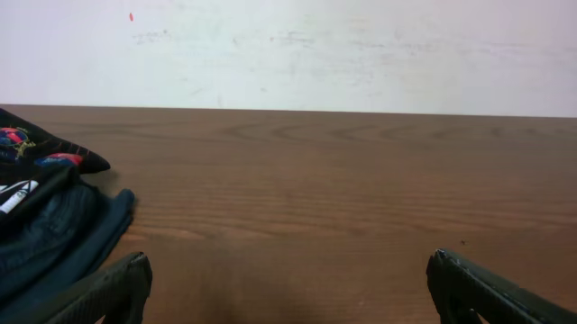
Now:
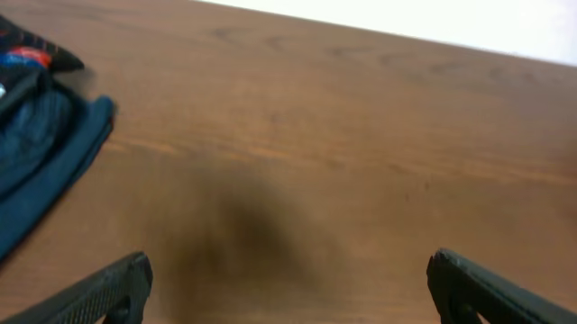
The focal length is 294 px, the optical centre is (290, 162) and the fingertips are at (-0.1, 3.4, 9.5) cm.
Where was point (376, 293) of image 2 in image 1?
out of view
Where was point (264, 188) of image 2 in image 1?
[287, 261]
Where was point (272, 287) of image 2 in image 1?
out of view
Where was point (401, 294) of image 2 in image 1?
out of view
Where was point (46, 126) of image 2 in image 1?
[69, 218]
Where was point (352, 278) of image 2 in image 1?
out of view
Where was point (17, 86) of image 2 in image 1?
[49, 180]
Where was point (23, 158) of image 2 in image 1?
[44, 249]
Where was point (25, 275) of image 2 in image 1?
out of view
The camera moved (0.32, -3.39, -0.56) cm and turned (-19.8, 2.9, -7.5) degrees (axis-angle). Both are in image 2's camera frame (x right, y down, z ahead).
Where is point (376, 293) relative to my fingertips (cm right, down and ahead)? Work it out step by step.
Match in image 1: out of view, so can't triangulate
Depth ≈ 27.0 cm
Right of the camera = (x - centre x) · depth / focal length = (376 - 290) · 27.0 / 294 = 7.9 cm
Down from the camera = (y - centre y) · depth / focal length = (293 - 162) · 27.0 / 294 = 12.0 cm
Offset = (right, down, depth) - fingertips = (7.9, 12.0, 27.0) - (-0.1, 3.4, 9.5) = (8.0, 8.6, 17.5) cm
Between the fingers? no
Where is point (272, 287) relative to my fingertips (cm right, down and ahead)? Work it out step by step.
Match in image 1: out of view, so can't triangulate
Depth ≈ 25.5 cm
Right of the camera = (x - centre x) · depth / focal length = (272 - 290) · 25.5 / 294 = -1.6 cm
Down from the camera = (y - centre y) · depth / focal length = (287 - 162) · 25.5 / 294 = 10.8 cm
Offset = (right, down, depth) - fingertips = (-1.6, 10.8, 25.5) - (-0.1, 3.4, 9.5) = (-1.5, 7.4, 16.0) cm
Between the fingers? no
